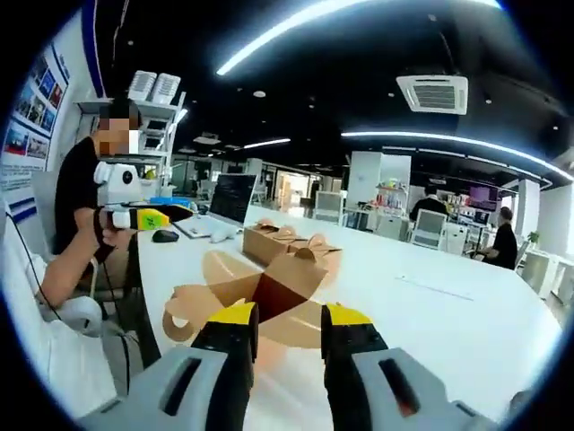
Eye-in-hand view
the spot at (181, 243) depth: 0.567 metres
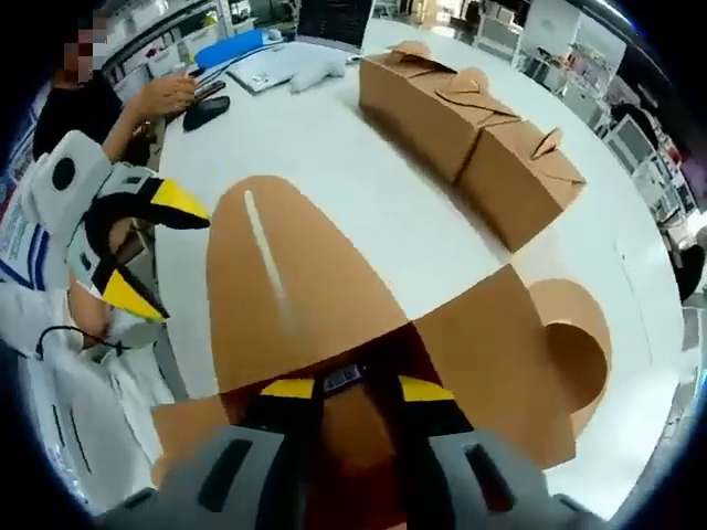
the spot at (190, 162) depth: 0.239 metres
